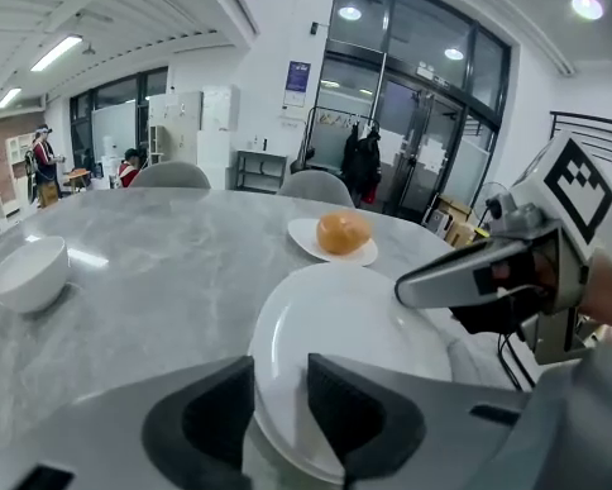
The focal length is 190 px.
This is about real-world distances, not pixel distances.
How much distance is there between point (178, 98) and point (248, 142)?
124.0cm

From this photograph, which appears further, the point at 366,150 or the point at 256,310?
the point at 366,150

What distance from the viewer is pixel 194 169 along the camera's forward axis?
1.657 ft

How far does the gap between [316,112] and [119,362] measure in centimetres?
334.2

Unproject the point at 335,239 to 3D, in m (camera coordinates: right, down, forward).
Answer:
(0.042, -0.007, 0.273)

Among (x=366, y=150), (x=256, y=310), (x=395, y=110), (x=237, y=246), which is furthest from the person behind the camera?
(x=395, y=110)

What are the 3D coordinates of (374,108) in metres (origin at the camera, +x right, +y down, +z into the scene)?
(1.148, -2.213, 2.740)

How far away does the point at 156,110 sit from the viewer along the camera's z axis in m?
2.06

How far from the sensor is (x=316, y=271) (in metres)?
0.14

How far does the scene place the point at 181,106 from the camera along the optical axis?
6.887 feet

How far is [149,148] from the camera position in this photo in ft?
7.58

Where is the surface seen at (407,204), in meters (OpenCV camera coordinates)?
(1.936, -0.785, 3.470)

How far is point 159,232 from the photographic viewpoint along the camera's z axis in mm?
252

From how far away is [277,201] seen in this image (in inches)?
19.10

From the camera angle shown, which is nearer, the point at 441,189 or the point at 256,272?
the point at 256,272

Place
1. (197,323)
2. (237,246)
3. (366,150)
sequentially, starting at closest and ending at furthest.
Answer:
(197,323)
(237,246)
(366,150)

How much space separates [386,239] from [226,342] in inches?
14.63

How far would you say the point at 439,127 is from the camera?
283.9 centimetres

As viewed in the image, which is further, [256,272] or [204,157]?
[204,157]

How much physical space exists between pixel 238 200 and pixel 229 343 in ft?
1.23

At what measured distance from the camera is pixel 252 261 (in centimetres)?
23.5

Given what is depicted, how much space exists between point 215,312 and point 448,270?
0.638ft

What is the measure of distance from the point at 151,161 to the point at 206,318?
357.2 cm
